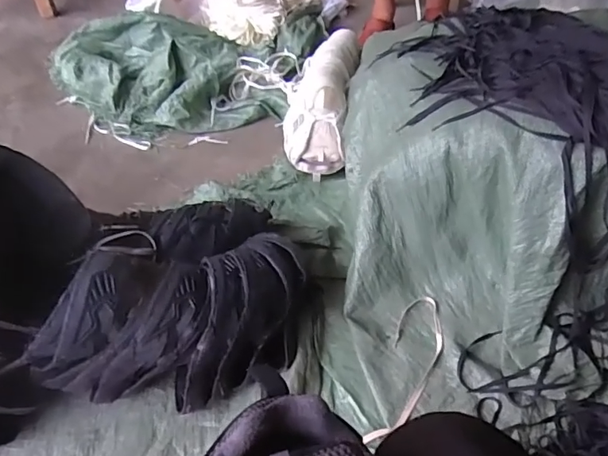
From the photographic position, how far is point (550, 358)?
771 millimetres

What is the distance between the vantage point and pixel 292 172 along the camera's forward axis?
114.4 cm

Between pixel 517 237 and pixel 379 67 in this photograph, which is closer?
pixel 517 237

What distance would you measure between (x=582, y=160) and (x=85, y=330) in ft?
2.362

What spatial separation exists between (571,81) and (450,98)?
184 millimetres

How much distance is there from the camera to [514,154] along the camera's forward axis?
2.415ft

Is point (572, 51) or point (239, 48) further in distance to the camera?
point (239, 48)

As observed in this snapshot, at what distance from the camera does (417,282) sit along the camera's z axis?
0.896 m

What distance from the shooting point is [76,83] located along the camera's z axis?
1.462m

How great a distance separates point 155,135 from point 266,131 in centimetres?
27.8

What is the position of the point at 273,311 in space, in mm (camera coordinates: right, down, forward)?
(-46, 126, 768)

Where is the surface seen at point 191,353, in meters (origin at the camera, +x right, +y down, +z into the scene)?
(-0.157, 0.178, 0.724)

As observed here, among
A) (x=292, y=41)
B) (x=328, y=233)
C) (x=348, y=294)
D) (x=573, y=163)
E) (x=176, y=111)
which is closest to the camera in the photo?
(x=573, y=163)

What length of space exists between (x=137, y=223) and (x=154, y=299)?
19.2 cm

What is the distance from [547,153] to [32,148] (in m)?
1.170

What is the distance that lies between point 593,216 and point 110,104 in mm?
1190

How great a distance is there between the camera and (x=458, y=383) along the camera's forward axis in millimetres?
787

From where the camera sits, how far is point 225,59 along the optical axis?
1.534m

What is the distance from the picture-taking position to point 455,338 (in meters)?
0.835

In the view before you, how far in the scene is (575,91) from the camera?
28.08 inches

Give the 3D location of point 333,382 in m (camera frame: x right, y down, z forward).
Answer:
(0.047, 0.245, 0.795)

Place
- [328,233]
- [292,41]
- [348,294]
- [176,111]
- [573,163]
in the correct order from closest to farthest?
[573,163] < [348,294] < [328,233] < [176,111] < [292,41]

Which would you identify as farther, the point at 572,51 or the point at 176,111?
the point at 176,111
